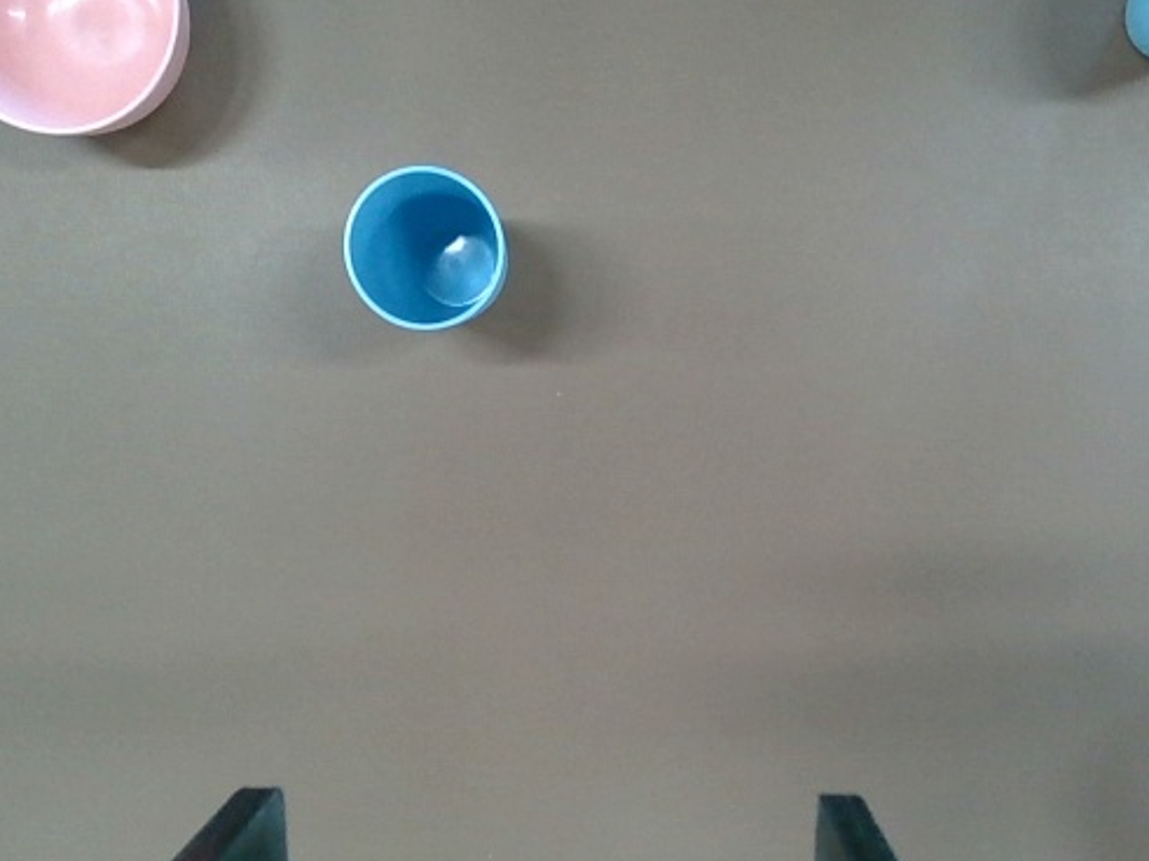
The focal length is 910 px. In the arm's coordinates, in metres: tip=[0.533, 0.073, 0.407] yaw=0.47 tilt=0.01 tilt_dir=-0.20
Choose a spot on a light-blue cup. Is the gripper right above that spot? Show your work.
Light-blue cup: at (422, 237)
Where the gripper would land: (589, 502)
Offset right in the image ≈ -0.093 m
Offset up in the image ≈ 0.161 m
Image right, in the arm's axes = (cos(yaw), sin(yaw)) = (cos(0.47), sin(0.47)) = (0.892, 0.453)
Image up, in the arm's axes = (-sin(yaw), cos(yaw)) = (-0.453, 0.892)
Move = offset right * image right + offset up * image up = -0.093 * (0.892, 0.453) + 0.161 * (-0.453, 0.892) = (-0.156, 0.101) m
Target = tip + move = (0.533, 0.073) + (-0.156, 0.101) = (0.377, 0.174) m
Distance to move = sqrt((-0.156)^2 + 0.101^2) = 0.186 m
Lined up (within 0.02 m)? 0.186 >= 0.02, so no
